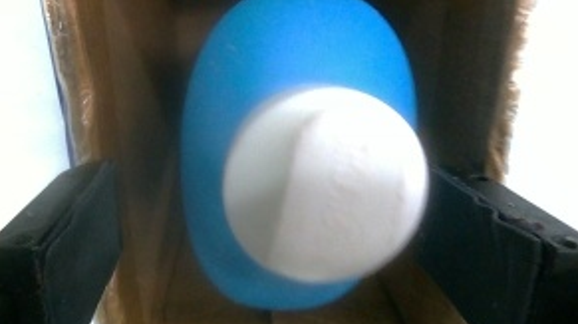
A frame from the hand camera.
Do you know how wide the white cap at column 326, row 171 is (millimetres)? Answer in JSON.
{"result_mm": 31}
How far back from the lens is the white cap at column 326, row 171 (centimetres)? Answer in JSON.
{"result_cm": 6.4}
